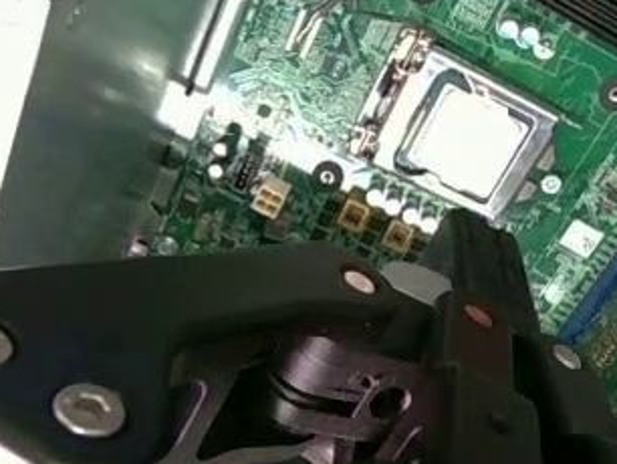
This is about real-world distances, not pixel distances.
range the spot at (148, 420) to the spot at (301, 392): 39 mm
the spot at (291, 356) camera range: 110 mm
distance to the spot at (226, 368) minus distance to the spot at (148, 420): 26 mm
